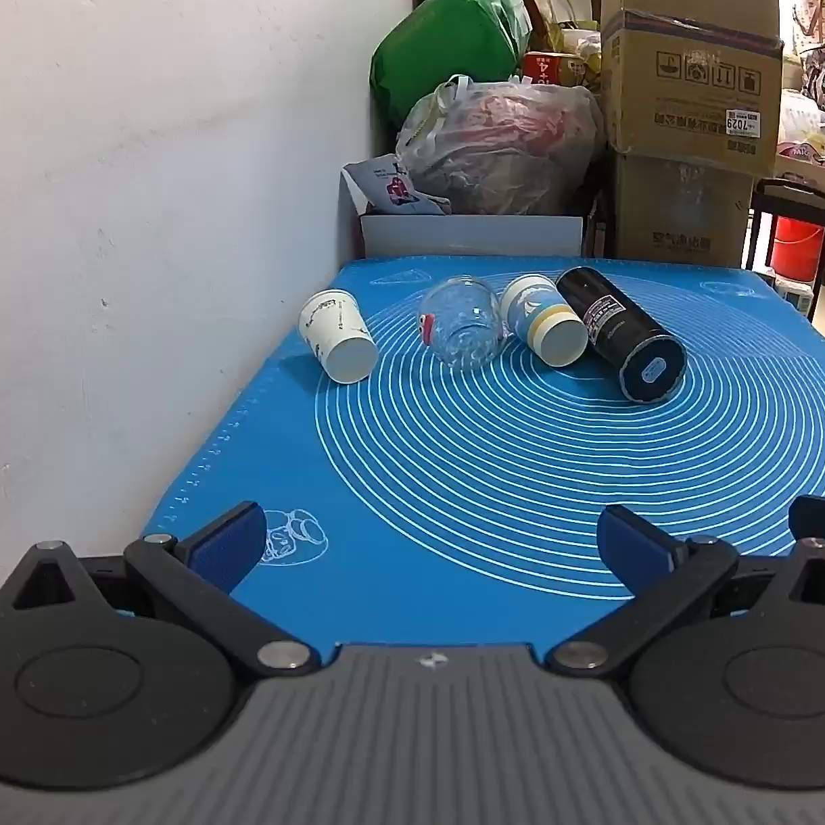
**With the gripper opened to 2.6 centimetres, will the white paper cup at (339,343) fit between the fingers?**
No.

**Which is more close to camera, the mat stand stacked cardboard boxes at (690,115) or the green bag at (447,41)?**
The mat stand stacked cardboard boxes.

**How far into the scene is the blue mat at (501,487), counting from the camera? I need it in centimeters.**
34.1 centimetres.

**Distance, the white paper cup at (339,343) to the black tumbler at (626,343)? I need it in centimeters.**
24.6 centimetres.

